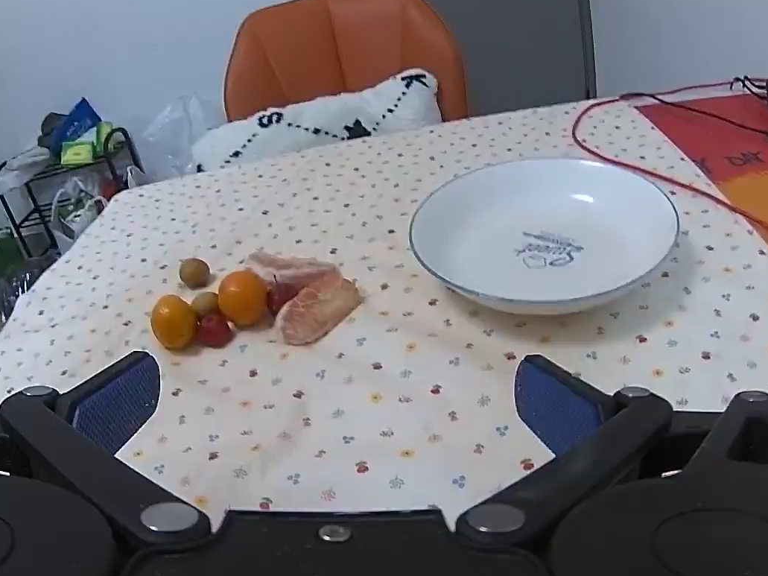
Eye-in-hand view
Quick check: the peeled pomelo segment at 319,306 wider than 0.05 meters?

no

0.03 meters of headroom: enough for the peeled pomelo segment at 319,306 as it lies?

yes

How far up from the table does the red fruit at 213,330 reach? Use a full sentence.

As it sits, the red fruit at 213,330 is 0.016 meters tall.

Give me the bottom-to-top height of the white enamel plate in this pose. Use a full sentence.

The white enamel plate stands 0.034 meters high.

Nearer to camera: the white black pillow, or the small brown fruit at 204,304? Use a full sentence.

Comparing the white black pillow with the small brown fruit at 204,304, the nearer to the camera is the small brown fruit.

